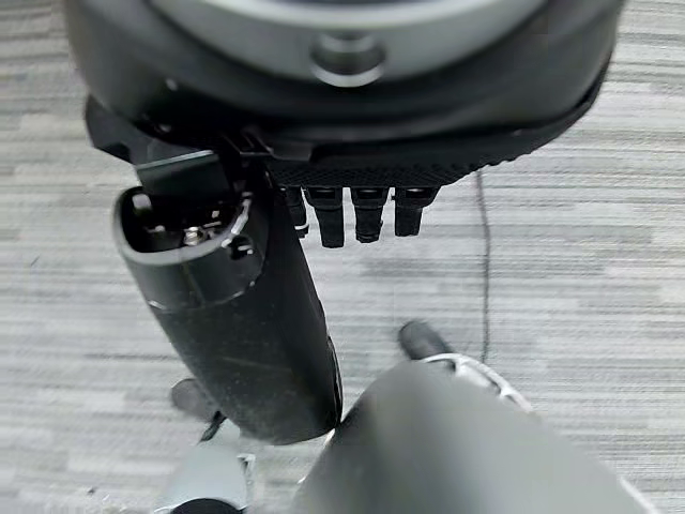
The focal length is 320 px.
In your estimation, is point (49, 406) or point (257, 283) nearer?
point (257, 283)

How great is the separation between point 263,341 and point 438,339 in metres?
0.551

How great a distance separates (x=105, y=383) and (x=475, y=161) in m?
0.764

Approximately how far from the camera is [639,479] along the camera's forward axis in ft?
1.859

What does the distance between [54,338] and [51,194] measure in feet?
0.946

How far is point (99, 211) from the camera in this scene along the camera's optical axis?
2.109ft

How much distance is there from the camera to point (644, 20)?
622 mm

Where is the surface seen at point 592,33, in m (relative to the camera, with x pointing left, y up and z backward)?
(-0.037, 0.034, -0.047)

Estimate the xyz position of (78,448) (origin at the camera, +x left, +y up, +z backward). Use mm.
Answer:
(494, -336, -605)

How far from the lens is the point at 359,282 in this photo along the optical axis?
0.610 metres

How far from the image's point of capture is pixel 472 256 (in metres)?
0.604

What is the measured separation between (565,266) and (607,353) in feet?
0.562

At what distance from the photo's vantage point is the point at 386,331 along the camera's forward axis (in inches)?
23.50

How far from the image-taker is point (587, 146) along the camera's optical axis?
23.98 inches

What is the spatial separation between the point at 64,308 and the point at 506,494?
806 millimetres

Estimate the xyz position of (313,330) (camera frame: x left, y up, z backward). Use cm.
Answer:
(0.8, -1.6, -8.5)

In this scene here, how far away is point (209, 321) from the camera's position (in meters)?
0.066

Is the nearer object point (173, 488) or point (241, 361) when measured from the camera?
point (241, 361)

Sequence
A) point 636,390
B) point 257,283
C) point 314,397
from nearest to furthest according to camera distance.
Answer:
point 257,283 < point 314,397 < point 636,390

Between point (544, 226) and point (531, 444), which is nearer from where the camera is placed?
point (531, 444)

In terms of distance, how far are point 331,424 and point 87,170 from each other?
0.787 m

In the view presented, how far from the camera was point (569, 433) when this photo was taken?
57.6 cm

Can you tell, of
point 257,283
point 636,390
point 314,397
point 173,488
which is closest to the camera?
point 257,283
